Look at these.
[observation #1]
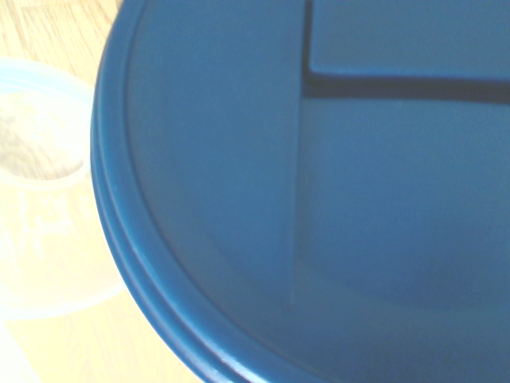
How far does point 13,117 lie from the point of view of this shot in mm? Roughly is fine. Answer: 328 millimeters
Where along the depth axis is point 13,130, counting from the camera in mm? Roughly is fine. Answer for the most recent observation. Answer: 333 millimeters
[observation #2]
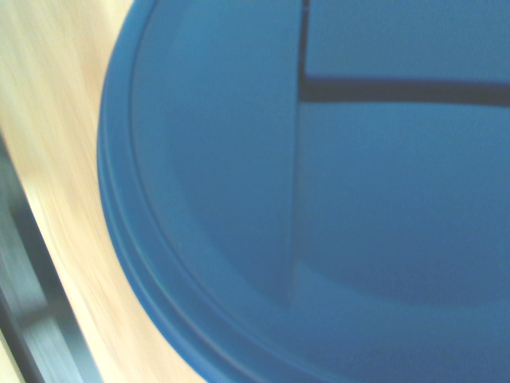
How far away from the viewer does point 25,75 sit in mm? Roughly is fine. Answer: 529 millimeters
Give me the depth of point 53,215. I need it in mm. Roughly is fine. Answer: 527 millimeters
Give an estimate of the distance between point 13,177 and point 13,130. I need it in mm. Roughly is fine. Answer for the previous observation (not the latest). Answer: 39 millimeters
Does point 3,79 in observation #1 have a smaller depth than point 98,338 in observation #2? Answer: yes
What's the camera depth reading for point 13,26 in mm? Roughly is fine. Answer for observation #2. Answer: 524 millimeters
